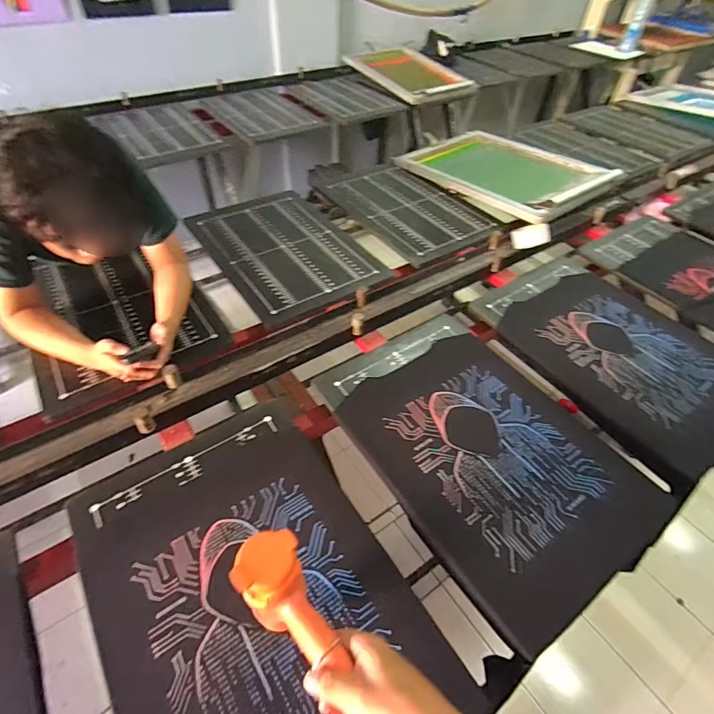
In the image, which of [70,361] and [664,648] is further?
[664,648]

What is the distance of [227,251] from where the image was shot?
1.307 meters

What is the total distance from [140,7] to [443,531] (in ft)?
8.949

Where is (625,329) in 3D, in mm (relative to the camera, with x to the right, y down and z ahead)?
(702, -71, 1092)

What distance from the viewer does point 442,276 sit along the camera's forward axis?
3.942 ft

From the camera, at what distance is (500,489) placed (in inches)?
29.97

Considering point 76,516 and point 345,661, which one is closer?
point 345,661

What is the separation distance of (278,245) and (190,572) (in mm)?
926

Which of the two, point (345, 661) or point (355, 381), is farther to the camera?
point (355, 381)

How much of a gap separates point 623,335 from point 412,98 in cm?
197.2

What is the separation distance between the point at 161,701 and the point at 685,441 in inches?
40.51

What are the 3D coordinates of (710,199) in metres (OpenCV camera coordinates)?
(1.431, -0.637, 1.689)

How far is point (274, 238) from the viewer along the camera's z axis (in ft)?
4.282

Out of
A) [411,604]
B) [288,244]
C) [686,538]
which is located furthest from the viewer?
[686,538]

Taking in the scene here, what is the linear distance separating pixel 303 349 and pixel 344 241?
51.9 cm

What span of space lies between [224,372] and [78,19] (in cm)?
218.8

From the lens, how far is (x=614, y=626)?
1461 mm

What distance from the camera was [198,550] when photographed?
2.202 feet

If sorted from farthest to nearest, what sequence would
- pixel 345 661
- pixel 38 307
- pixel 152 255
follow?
pixel 152 255 → pixel 38 307 → pixel 345 661

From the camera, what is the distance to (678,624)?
1.404m

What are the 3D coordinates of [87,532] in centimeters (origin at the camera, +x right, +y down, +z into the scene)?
(-44.2, 28.9, 68.5)

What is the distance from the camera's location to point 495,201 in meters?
1.439

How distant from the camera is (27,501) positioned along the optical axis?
0.723 metres
